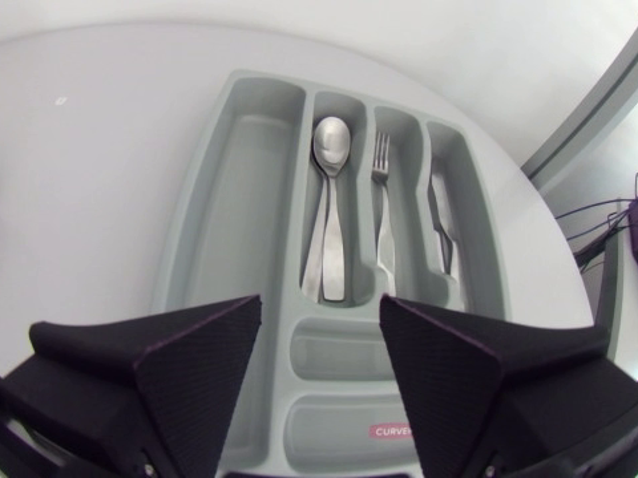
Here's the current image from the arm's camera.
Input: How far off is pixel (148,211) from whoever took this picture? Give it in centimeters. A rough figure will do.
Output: 24 centimeters
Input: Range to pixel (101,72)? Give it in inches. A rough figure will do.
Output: 12 inches
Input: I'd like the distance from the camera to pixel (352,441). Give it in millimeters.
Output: 192 millimeters
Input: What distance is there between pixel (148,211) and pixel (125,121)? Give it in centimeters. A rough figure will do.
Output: 14 centimeters
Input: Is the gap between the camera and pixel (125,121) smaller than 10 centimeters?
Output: no
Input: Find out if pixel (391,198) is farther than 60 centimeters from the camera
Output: no
